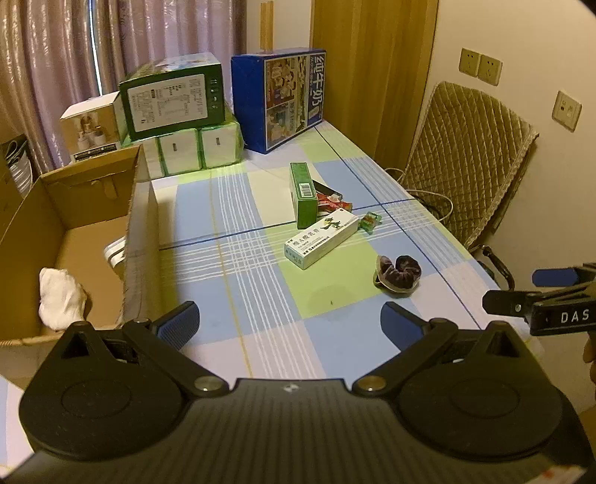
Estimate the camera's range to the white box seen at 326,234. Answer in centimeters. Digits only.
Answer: 39.8
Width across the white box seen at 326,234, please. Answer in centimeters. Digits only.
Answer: 4.6
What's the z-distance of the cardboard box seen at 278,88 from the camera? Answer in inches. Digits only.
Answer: 21.7
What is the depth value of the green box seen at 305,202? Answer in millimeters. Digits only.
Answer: 410
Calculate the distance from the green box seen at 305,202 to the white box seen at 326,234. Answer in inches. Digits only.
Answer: 2.2
